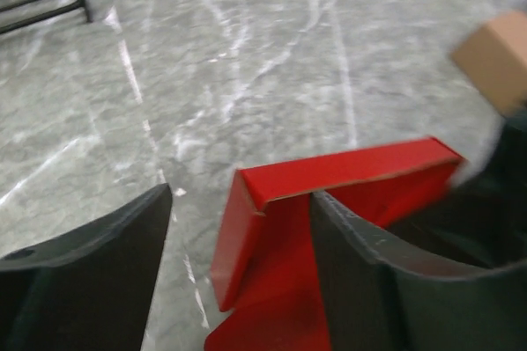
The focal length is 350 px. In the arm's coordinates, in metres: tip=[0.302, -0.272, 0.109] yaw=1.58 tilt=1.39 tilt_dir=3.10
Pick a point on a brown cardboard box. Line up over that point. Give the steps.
Brown cardboard box: at (495, 56)
Where the gripper would land: (238, 194)
Offset right in the picture ≈ 0.266 m
Offset up in the picture ≈ 0.197 m
Picture right, in the arm's axes = (cos(yaw), sin(yaw)) = (cos(1.58), sin(1.58)) = (-0.009, 1.000)
Picture up, in the arm's axes = (-sin(yaw), cos(yaw)) = (-1.000, -0.009)
Move = offset right * picture right + offset up * picture up = 0.266 * (-0.009, 1.000) + 0.197 * (-1.000, -0.009) = (-0.199, 0.264) m
Goal = tip + move = (0.302, -0.272) + (-0.199, 0.264) = (0.103, -0.008) m
Length of the move = sqrt((-0.199)^2 + 0.264^2) = 0.331 m
Already lined up (within 0.02 m)? 0.331 >= 0.02, so no
